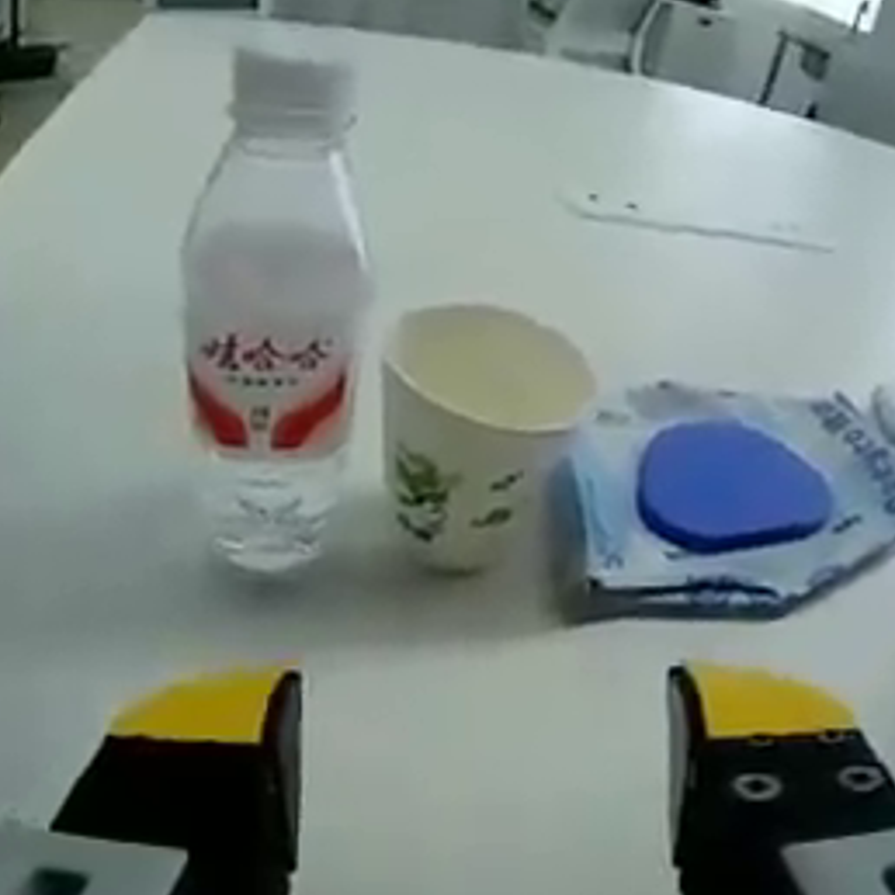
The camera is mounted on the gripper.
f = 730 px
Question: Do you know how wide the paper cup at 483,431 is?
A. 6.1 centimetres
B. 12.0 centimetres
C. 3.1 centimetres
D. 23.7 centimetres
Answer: A

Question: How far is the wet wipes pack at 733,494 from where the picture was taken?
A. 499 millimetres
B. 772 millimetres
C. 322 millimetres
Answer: C

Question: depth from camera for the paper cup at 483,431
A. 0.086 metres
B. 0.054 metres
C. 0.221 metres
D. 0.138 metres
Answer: C

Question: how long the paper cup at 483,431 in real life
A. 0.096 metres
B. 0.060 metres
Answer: A

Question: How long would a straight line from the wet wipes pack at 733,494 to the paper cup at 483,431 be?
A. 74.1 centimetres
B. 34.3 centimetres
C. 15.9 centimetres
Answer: C

